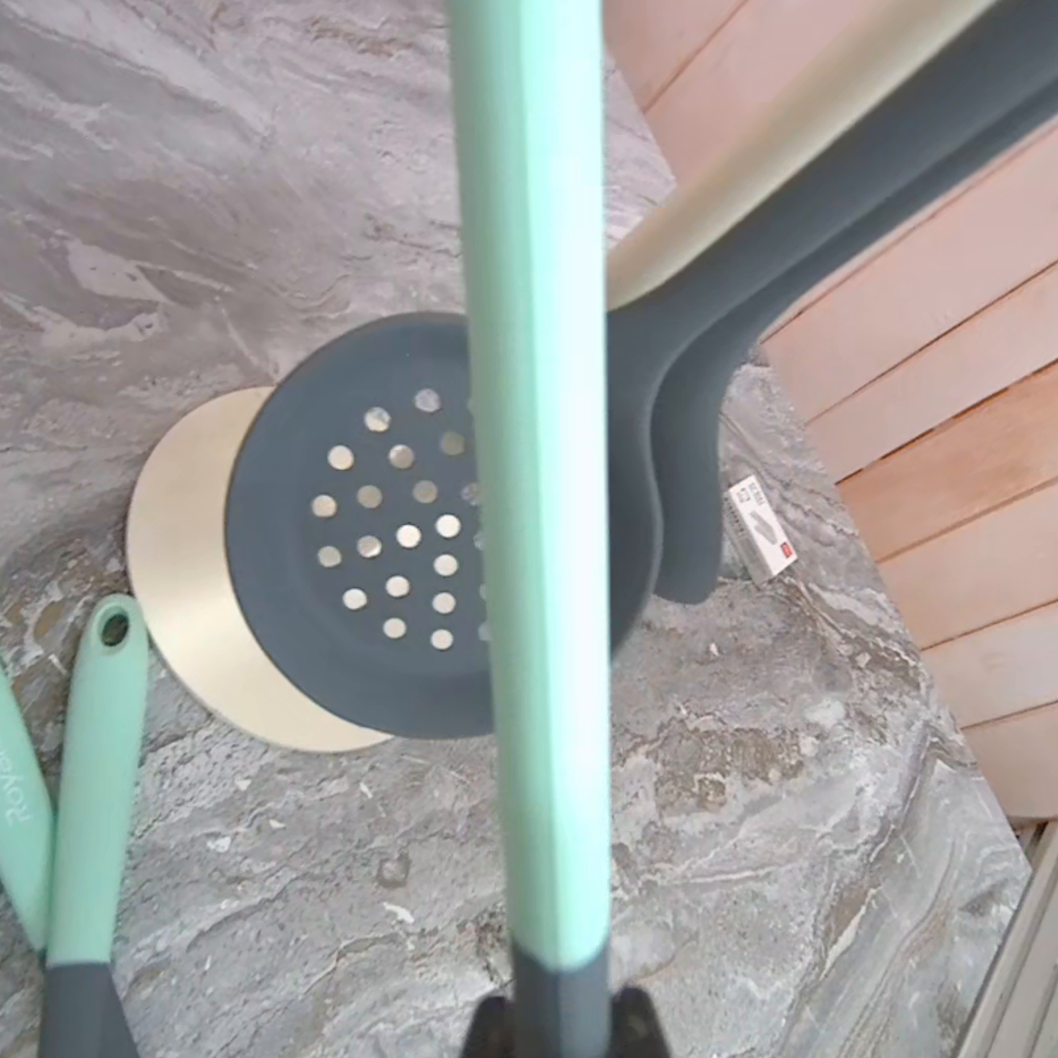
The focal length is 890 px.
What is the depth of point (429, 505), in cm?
21.9
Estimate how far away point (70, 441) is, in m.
0.304
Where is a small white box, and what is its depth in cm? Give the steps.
Location: (764, 542)
Endpoints: (732, 485), (779, 571)
Apparent span = sqrt((779 - 732)**2 + (571 - 485)**2) = 98 px
True span ~ 5.4 cm
Depth = focal length * true span / apparent span = 890 * 5.4 / 98 = 49.0 cm
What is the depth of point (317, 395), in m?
0.199
